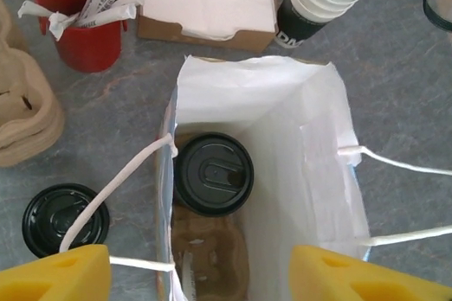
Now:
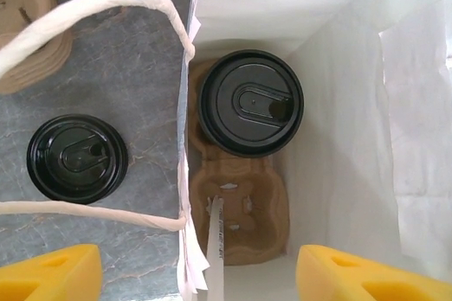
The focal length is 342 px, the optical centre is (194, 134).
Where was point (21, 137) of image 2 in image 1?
[11, 204]
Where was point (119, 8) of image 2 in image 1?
[102, 91]
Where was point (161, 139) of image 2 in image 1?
[137, 202]
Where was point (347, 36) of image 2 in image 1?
[281, 124]
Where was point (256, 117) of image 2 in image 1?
[217, 184]
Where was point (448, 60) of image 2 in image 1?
[338, 150]
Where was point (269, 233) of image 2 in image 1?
[233, 282]
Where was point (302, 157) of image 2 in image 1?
[256, 215]
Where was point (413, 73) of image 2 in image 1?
[321, 156]
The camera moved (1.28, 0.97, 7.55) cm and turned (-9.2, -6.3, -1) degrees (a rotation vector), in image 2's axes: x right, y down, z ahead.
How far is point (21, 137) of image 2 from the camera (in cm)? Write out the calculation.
Match in image 1: (11, 204)
Lens distortion: small
With the camera's turn undone = (11, 204) rotated by (9.2, 6.3, 1) degrees = (59, 143)
Parallax in x = 59 − 21 = 38 px
Pixels from centre = 59 − 194 = -135 px
Depth = (focal length × move right − pixels from centre × move ahead) ÷ parallax = (342 × 1.28 − (-135) × 7.55) ÷ 38 = (437.76 − (-1019.25)) ÷ 38 = 1457.01 ÷ 38 = 38.3 cm
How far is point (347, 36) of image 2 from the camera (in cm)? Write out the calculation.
Match in image 1: (281, 124)
Lens distortion: small
With the camera's turn undone = (281, 124) rotated by (9.2, 6.3, 1) degrees = (325, 69)
Parallax in y = 69 − 36 = 33 px
Pixels from centre = 69 − 134 = -65 px
Depth = (focal length × move down − pixels from centre × move ahead) ÷ parallax = (342 × 0.97 − (-65) × 7.55) ÷ 33 = (331.74 − (-490.75)) ÷ 33 = 822.49 ÷ 33 = 24.9 cm
